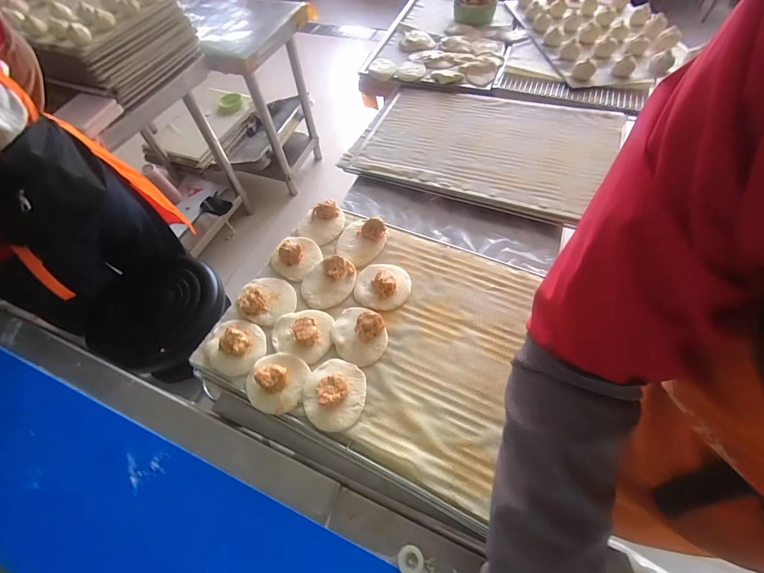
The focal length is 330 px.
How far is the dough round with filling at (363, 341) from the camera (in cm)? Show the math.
Edge pixels: (359, 307), (359, 367)
Real size ≈ 9.6 cm
Apparent size = 367 - 307 = 60 px
Distance from the camera = focal length · real size / apparent size = 330 · 9.6 / 60 = 52.8 cm
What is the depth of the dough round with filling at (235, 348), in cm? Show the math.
Edge pixels: (203, 349), (267, 349)
Real size ≈ 10.2 cm
Apparent size = 267 - 203 = 64 px
Distance from the camera = focal length · real size / apparent size = 330 · 10.2 / 64 = 52.6 cm
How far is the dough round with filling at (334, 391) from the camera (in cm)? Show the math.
Edge pixels: (334, 358), (334, 433)
Real size ≈ 10.8 cm
Apparent size = 433 - 358 = 75 px
Distance from the camera = focal length · real size / apparent size = 330 · 10.8 / 75 = 47.5 cm
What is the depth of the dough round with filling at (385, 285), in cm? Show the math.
Edge pixels: (353, 289), (411, 289)
Real size ≈ 10.1 cm
Apparent size = 411 - 353 = 58 px
Distance from the camera = focal length · real size / apparent size = 330 · 10.1 / 58 = 57.5 cm
